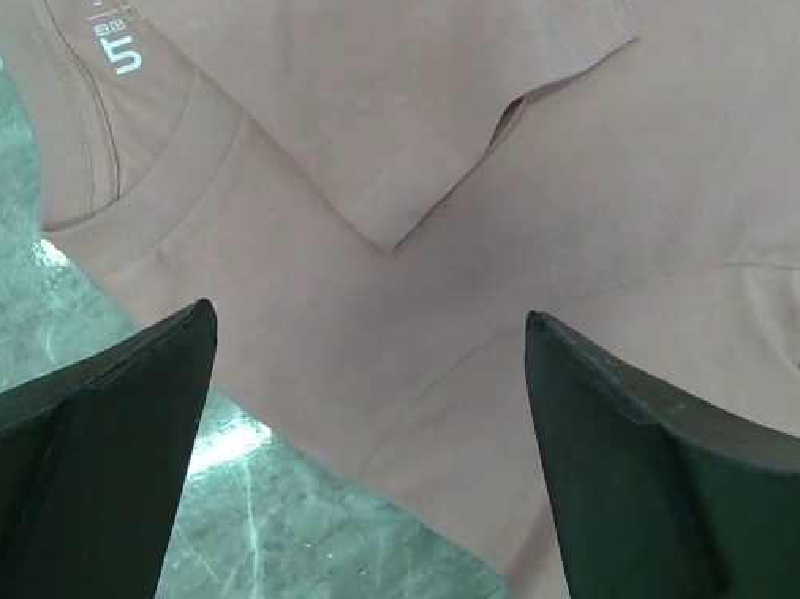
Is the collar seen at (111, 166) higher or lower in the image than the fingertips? Higher
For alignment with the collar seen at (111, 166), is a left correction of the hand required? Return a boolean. True
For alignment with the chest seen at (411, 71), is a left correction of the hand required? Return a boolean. False
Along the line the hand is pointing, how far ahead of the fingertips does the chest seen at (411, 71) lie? 12.8 centimetres
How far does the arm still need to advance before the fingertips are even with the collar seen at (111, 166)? 9.3 centimetres
